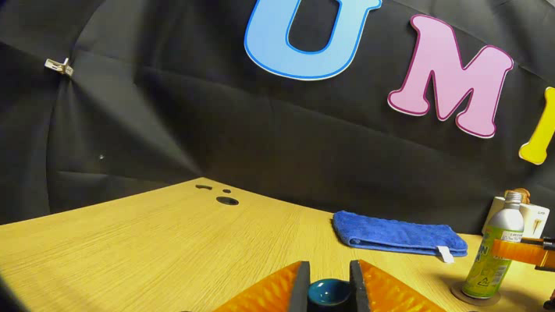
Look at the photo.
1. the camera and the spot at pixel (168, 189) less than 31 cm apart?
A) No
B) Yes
A) No
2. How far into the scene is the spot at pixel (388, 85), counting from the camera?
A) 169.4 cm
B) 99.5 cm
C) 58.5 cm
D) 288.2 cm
C) 58.5 cm
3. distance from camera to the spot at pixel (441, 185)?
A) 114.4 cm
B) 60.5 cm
B) 60.5 cm
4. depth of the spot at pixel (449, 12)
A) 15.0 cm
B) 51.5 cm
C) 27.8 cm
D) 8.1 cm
B) 51.5 cm
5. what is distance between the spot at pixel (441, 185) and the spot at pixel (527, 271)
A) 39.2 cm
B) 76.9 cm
A) 39.2 cm
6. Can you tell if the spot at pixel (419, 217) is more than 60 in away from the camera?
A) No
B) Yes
A) No
